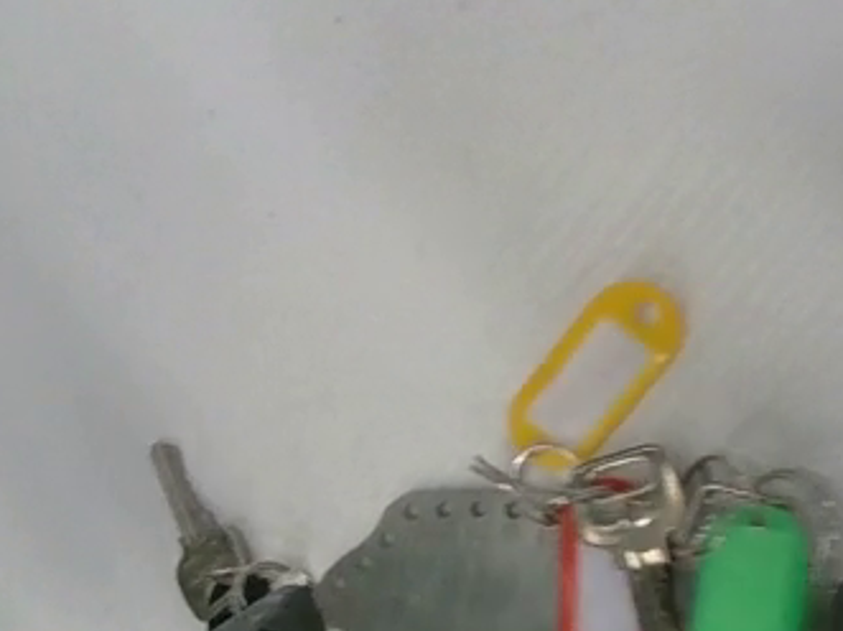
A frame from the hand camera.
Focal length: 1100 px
[request] If you scanned the image starting at its right edge, which would you reach last, the yellow tag near (617, 349) or the green key near (744, 624)?
[a] the green key [b] the yellow tag
[reply] b
[request] If the green key near (744, 624) were nudged slightly to the left from the camera's view, would the green key near (744, 624) and the yellow tag near (617, 349) end up further apart or closer together?
[a] further apart [b] closer together
[reply] b
